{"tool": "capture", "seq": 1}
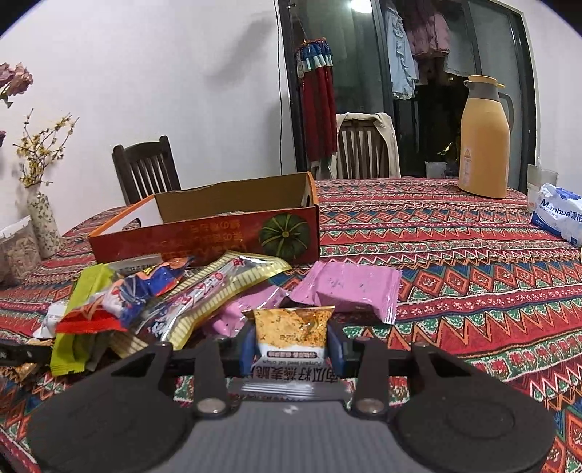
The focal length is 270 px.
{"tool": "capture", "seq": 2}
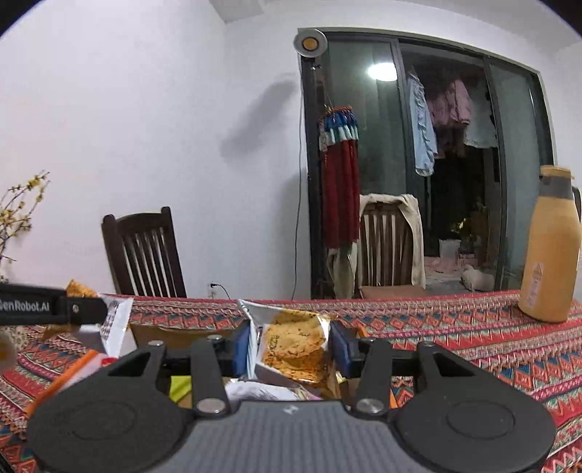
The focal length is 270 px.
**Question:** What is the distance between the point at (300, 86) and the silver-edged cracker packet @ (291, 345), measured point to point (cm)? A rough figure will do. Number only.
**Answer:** 200

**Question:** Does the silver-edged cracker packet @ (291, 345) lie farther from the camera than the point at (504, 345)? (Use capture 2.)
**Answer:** no

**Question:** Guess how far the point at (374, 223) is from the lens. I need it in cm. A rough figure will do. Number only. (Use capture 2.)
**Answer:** 150

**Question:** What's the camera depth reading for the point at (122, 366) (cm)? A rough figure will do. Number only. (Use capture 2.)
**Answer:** 7

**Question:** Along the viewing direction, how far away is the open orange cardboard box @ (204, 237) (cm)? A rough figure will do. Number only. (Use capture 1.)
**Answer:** 31

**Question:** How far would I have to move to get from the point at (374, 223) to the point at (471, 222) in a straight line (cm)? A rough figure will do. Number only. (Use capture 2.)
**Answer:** 278

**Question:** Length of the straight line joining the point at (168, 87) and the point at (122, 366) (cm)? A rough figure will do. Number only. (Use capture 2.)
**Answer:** 142

